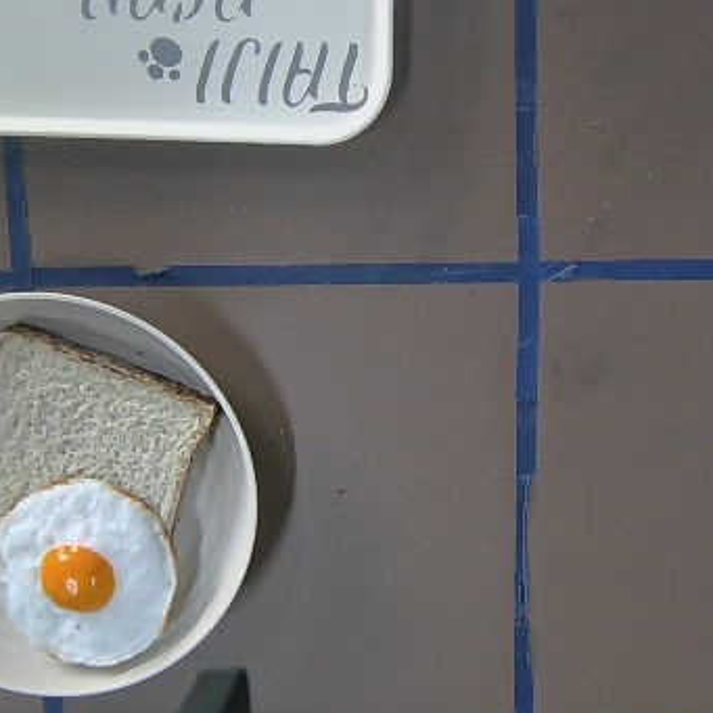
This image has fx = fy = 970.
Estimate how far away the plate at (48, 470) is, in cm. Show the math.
Real size: about 19.8 cm
Endpoints: (48, 293), (48, 695)
Apparent size = 695 - 293 = 402 px
Depth = focal length * real size / apparent size = 970 * 19.8 / 402 = 47.8 cm
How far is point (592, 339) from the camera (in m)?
0.47
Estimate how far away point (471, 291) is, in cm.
46.9
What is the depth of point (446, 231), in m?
0.47
